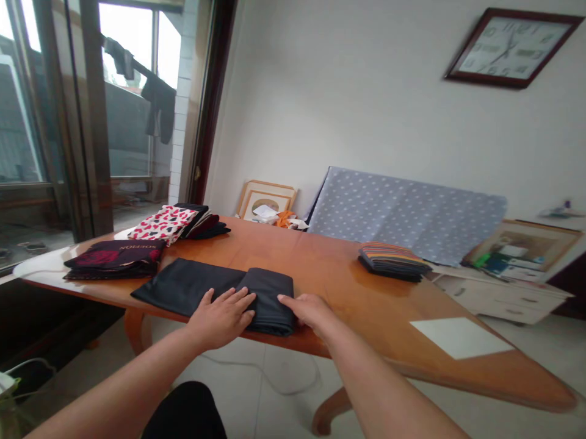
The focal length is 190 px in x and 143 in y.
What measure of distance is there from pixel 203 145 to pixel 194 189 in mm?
437

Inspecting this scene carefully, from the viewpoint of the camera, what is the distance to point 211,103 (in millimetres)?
1270

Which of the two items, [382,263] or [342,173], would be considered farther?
[342,173]

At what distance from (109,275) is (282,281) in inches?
16.17

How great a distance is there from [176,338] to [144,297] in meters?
0.167

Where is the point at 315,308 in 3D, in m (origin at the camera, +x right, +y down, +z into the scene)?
(0.038, 0.212, 0.352)

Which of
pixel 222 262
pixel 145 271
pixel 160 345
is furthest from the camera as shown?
pixel 222 262

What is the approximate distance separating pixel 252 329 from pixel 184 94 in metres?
1.782

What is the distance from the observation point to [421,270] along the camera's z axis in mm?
765

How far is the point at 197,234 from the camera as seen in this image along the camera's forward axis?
2.357 ft

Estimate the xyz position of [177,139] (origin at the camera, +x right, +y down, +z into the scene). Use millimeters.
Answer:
(-850, -786, 1338)

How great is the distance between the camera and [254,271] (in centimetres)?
51.8

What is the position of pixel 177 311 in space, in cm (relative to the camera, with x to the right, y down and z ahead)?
(-22.8, 24.3, 34.1)

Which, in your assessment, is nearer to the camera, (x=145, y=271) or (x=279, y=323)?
(x=279, y=323)

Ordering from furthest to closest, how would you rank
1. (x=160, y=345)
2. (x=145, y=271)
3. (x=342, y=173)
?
1. (x=342, y=173)
2. (x=145, y=271)
3. (x=160, y=345)

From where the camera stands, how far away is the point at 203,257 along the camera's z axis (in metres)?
0.574

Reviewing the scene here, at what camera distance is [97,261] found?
15.21 inches

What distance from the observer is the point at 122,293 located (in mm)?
352

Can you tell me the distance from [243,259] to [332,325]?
14.84 inches

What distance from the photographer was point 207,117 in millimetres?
1293

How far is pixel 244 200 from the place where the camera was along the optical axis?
1.779 metres

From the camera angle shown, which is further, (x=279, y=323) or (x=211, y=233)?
(x=211, y=233)

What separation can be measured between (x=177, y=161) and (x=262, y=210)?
0.870 m
